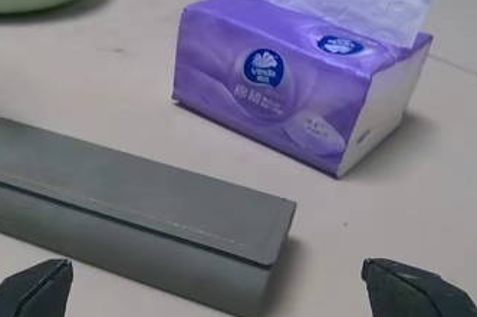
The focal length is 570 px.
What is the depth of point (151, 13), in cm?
49.9
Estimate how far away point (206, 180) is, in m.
0.255
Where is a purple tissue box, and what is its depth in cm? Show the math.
Pixel: (285, 78)
Opposite edges: (277, 150), (309, 14)
Size in the image = √((309 − 277)² + (150 − 14)²) = 140 px
Actual size ≈ 7.8 cm
Distance = focal length × actual size ÷ size in the image = 570 × 7.8 ÷ 140 = 31.8 cm
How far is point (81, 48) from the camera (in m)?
0.424
